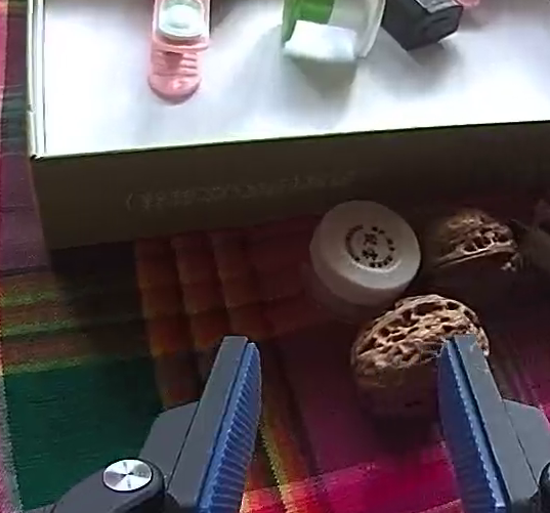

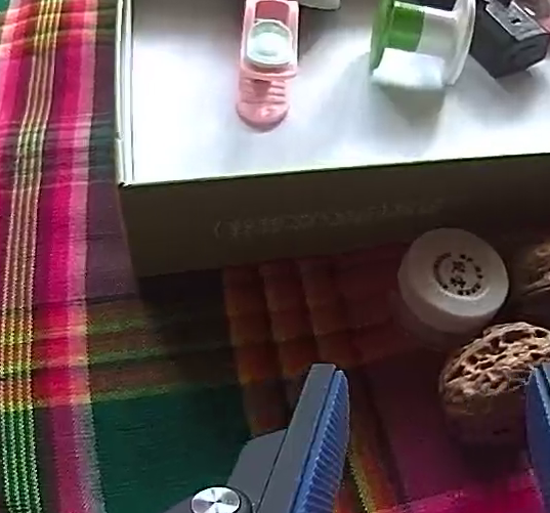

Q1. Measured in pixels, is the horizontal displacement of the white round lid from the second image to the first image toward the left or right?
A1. left

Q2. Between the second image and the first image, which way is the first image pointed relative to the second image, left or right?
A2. right

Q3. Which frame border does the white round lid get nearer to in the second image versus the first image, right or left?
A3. right

